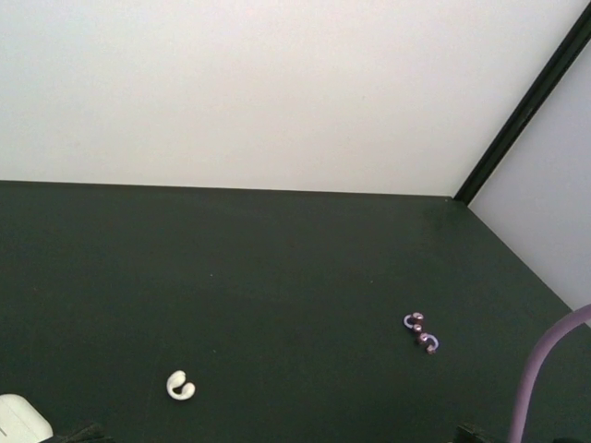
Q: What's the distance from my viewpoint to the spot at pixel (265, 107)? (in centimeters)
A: About 64.0 centimeters.
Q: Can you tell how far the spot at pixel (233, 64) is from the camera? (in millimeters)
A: About 574 millimeters.
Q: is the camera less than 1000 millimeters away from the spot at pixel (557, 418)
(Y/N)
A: Y.
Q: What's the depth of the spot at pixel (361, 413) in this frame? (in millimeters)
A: About 444 millimeters.
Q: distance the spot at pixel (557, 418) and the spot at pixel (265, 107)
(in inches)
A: About 23.6 inches.
